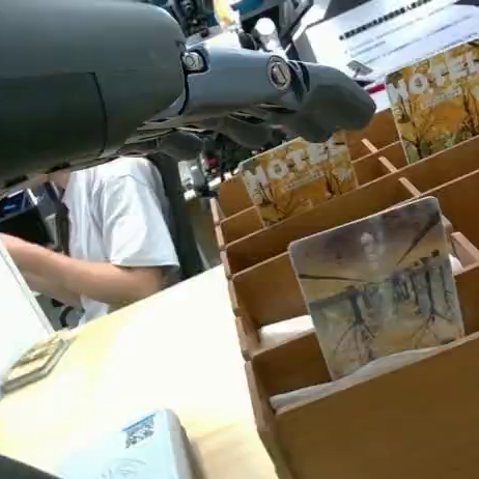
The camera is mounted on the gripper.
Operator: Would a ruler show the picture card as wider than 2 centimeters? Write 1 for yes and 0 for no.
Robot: 1
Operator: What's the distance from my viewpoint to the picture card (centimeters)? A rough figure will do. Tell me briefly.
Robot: Looks like 15 centimeters.
